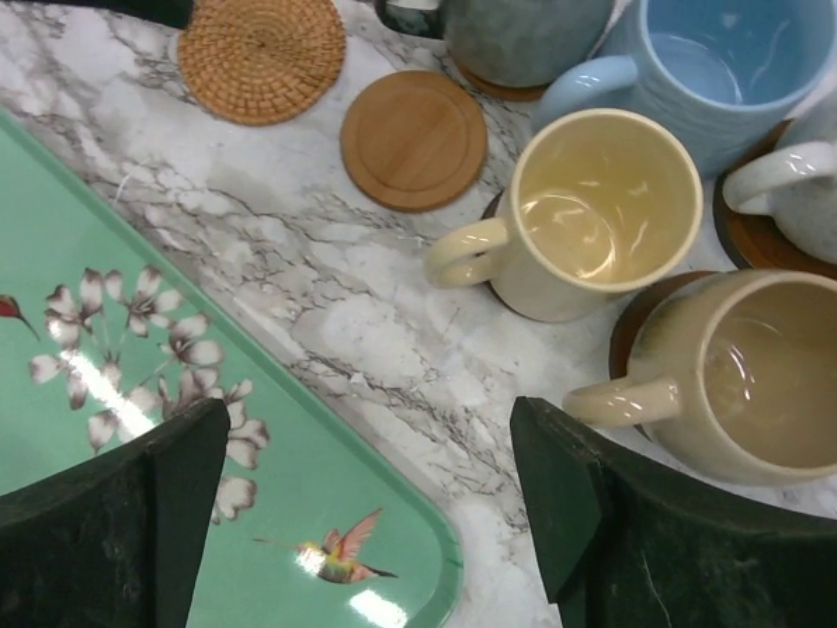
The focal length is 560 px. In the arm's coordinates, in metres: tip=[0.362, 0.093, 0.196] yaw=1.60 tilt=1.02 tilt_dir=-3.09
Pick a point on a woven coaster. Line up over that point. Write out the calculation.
Woven coaster: pixel (259, 59)
Spot straight below the gripper: (389, 412)
Offset right in the image ~ -0.083 m
Offset up in the image ~ 0.222 m
Image right, in the arm's axes = (cos(yaw), sin(yaw)) = (cos(1.60), sin(1.60)) = (-0.029, 1.000)
Image up, in the arm's axes = (-sin(yaw), cos(yaw)) = (-1.000, -0.029)
Move = offset right * image right + offset up * image up = -0.083 * (-0.029, 1.000) + 0.222 * (-1.000, -0.029) = (-0.220, -0.089) m
Target = tip + move = (0.362, 0.093) + (-0.220, -0.089) = (0.142, 0.004) m
Distance to move = sqrt((-0.220)**2 + (-0.089)**2) = 0.237 m
Lined up before the move (within 0.02 m)? 0.237 >= 0.02, so no
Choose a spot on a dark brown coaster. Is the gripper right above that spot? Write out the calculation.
Dark brown coaster: pixel (754, 245)
Spot straight below the gripper: (389, 412)
Offset right in the image ~ 0.212 m
Offset up in the image ~ 0.094 m
Image right, in the arm's axes = (cos(yaw), sin(yaw)) = (cos(1.60), sin(1.60)) = (-0.029, 1.000)
Image up, in the arm's axes = (-sin(yaw), cos(yaw)) = (-1.000, -0.029)
Move = offset right * image right + offset up * image up = 0.212 * (-0.029, 1.000) + 0.094 * (-1.000, -0.029) = (-0.100, 0.209) m
Target = tip + move = (0.362, 0.093) + (-0.100, 0.209) = (0.262, 0.302) m
Distance to move = sqrt((-0.100)**2 + 0.209**2) = 0.232 m
Lined up (within 0.02 m)? 0.232 >= 0.02, so no
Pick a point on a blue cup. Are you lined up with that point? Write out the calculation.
Blue cup: pixel (718, 70)
Spot straight below the gripper: (389, 412)
Offset right in the image ~ 0.198 m
Offset up in the image ~ 0.200 m
Image right, in the arm's axes = (cos(yaw), sin(yaw)) = (cos(1.60), sin(1.60)) = (-0.029, 1.000)
Image up, in the arm's axes = (-sin(yaw), cos(yaw)) = (-1.000, -0.029)
Move = offset right * image right + offset up * image up = 0.198 * (-0.029, 1.000) + 0.200 * (-1.000, -0.029) = (-0.206, 0.192) m
Target = tip + move = (0.362, 0.093) + (-0.206, 0.192) = (0.156, 0.285) m
Distance to move = sqrt((-0.206)**2 + 0.192**2) = 0.282 m
Lined up (within 0.02 m)? 0.282 >= 0.02, so no
